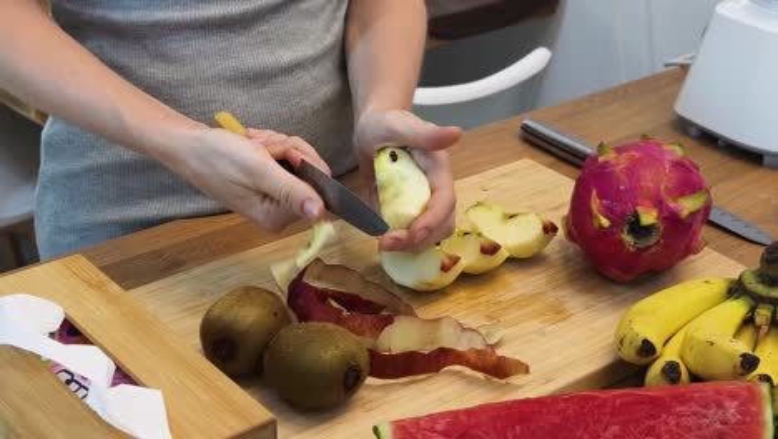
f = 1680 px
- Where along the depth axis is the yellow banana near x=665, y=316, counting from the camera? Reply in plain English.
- It's about 1103 mm away.
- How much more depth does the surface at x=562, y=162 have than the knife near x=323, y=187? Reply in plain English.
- Close to 273 mm.
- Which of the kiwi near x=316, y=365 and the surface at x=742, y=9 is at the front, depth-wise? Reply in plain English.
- Going with the kiwi near x=316, y=365.
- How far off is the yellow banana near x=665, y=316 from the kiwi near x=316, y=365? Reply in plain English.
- roughly 239 mm
